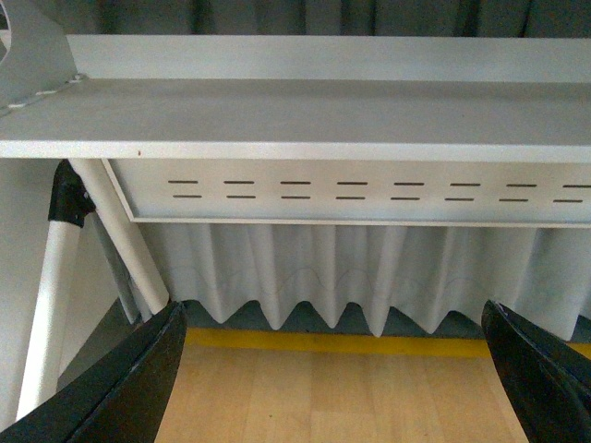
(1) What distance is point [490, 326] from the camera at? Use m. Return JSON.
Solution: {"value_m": 0.095}
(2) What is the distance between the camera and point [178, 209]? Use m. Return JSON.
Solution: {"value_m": 0.605}
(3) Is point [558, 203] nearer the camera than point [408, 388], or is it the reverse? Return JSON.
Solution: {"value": "point [558, 203]"}
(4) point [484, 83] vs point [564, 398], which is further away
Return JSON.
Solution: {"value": "point [484, 83]"}
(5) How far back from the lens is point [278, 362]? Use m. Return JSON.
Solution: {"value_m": 0.768}
